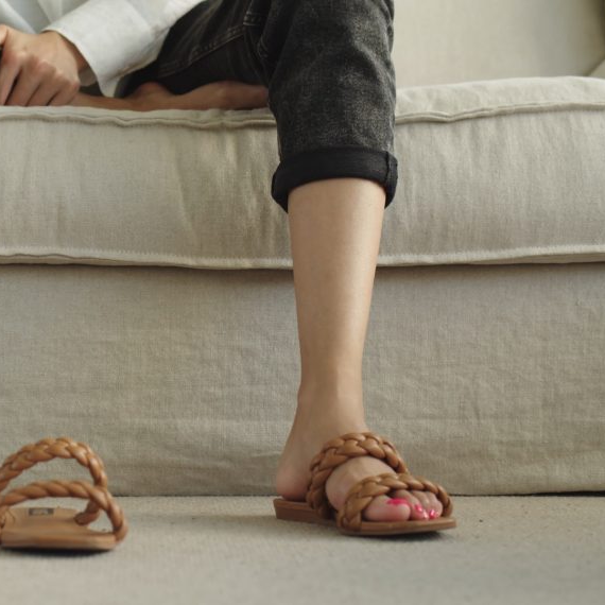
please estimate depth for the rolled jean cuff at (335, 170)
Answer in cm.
~173.1 cm
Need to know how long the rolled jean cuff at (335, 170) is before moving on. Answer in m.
~0.132 m
